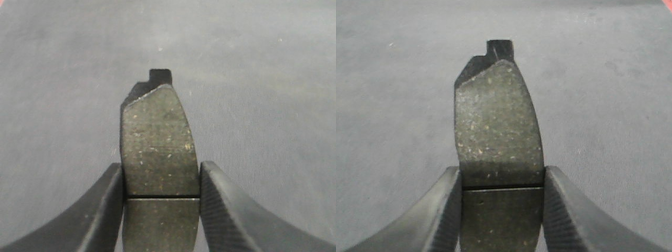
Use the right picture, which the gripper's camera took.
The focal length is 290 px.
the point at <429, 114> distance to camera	45 centimeters
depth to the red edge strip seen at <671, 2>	72 centimeters
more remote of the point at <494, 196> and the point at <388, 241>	The point at <494, 196>
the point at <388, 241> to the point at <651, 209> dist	36 centimeters
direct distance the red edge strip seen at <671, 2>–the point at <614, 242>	82 centimeters
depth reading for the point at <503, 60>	13 centimeters
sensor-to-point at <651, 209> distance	36 centimeters
